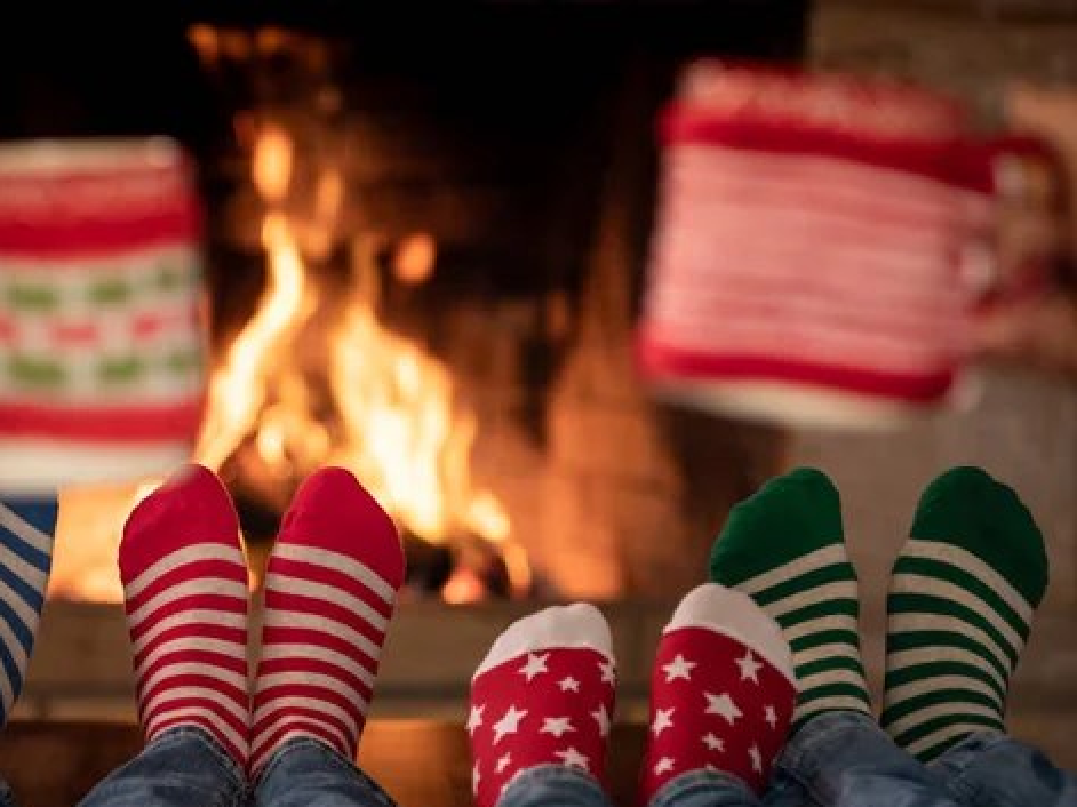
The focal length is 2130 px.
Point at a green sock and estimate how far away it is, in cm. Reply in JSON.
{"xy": [959, 611], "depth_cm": 137.6}
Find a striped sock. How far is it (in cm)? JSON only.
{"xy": [325, 616], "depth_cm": 139.7}
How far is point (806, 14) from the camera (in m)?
1.50
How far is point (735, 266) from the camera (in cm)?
82.5
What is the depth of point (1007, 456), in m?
1.56
